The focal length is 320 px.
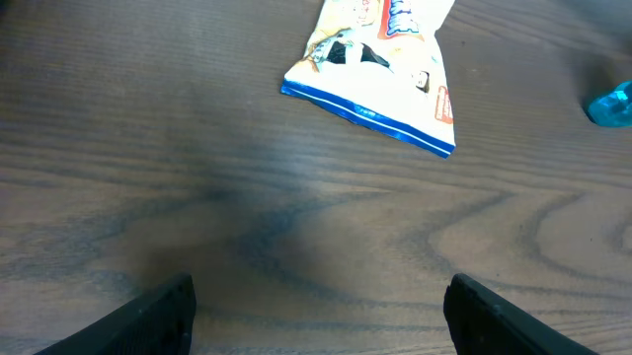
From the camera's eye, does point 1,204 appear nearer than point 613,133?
Yes

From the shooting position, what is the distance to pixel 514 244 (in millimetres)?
240

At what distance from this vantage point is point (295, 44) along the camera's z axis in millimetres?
255

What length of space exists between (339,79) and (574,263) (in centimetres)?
23.3

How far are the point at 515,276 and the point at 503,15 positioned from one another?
0.298 m

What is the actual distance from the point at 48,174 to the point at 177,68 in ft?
0.325

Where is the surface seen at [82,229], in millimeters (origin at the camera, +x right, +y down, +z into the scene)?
(-123, 27, 165)

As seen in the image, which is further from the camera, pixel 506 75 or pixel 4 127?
pixel 506 75

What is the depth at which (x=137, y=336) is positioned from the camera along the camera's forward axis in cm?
7.0

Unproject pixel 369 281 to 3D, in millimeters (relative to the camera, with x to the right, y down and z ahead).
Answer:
(32, 64, 198)

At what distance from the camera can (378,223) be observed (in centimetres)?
21.5

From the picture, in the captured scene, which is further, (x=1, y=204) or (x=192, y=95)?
(x=192, y=95)

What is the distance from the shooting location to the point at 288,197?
0.669 feet

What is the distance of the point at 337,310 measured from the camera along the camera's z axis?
186mm

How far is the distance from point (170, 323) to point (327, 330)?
0.115 metres

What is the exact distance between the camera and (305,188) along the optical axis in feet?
0.687

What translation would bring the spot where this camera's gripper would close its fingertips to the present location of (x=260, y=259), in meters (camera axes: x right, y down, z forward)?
(-0.033, 0.013, 0.089)

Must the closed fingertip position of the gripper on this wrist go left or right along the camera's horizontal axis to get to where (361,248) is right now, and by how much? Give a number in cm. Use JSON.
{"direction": "right", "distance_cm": 2.9}

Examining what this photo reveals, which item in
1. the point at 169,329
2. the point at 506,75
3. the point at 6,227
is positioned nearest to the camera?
the point at 169,329

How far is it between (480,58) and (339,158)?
0.203 m

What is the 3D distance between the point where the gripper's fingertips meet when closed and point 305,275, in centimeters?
9.6

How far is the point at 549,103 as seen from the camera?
0.322 m

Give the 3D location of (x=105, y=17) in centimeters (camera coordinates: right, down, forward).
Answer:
(-14.6, -11.0, 21.7)

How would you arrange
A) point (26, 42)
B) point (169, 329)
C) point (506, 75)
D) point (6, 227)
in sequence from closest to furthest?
point (169, 329)
point (6, 227)
point (26, 42)
point (506, 75)

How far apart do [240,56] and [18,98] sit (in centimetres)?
13.3

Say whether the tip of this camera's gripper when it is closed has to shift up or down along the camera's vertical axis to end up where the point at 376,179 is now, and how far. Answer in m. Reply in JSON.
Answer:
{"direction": "up", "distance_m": 0.032}

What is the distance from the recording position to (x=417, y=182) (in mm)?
237
